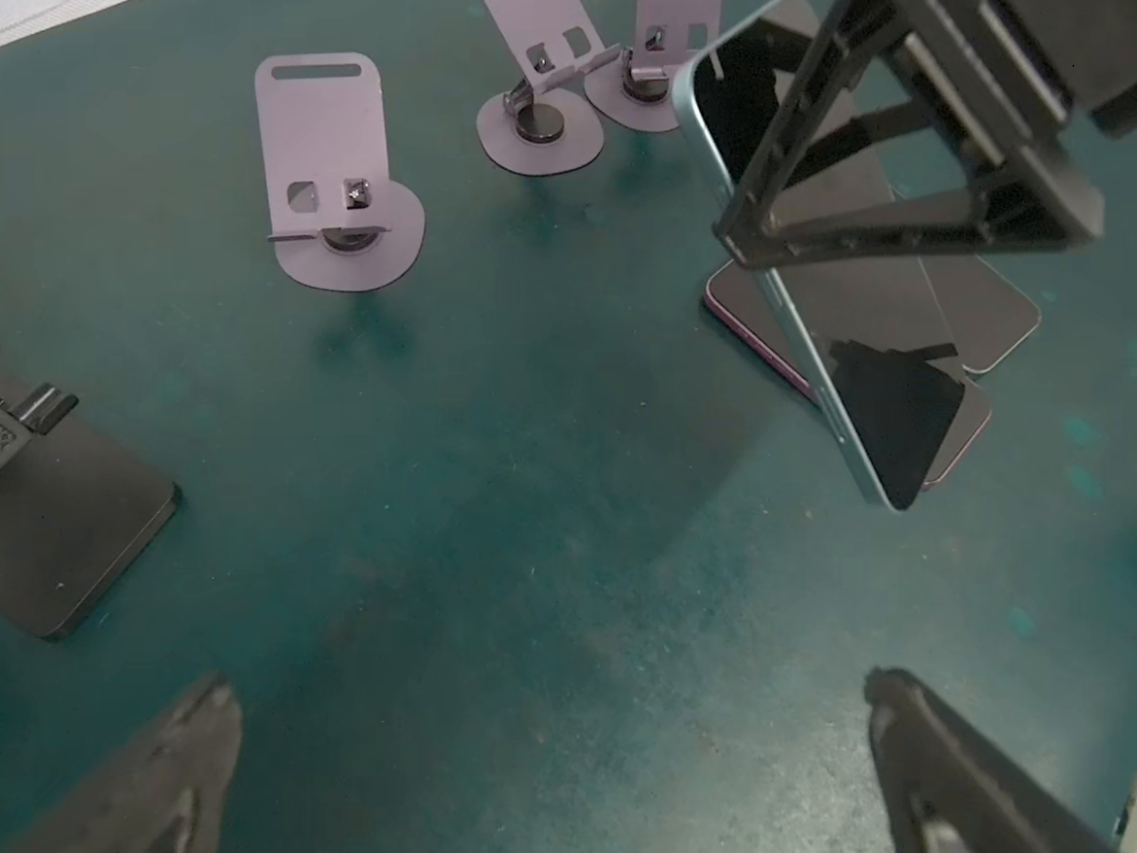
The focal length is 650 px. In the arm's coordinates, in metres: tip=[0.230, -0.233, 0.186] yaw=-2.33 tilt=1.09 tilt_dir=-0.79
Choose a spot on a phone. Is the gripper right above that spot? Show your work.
Phone: pixel (876, 366)
Spot straight below the gripper: (516, 796)
Error right in the picture ≈ 0.112 m
Error up in the picture ≈ 0.103 m
Picture right, in the arm's axes = (cos(yaw), sin(yaw)) = (cos(-2.33), sin(-2.33)) = (-0.688, -0.725)
Picture up, in the arm's axes = (-sin(yaw), cos(yaw)) = (0.725, -0.688)
Move = error right · picture right + error up · picture up = 0.112 · (-0.688, -0.725) + 0.103 · (0.725, -0.688) = (-0.002, -0.152) m
Goal = tip + move = (0.230, -0.233) + (-0.002, -0.152) = (0.228, -0.385) m
Length of the move = √((-0.002)² + (-0.152)²) = 0.152 m
Lined up (within 0.02 m)? 0.152 ≥ 0.02, so no
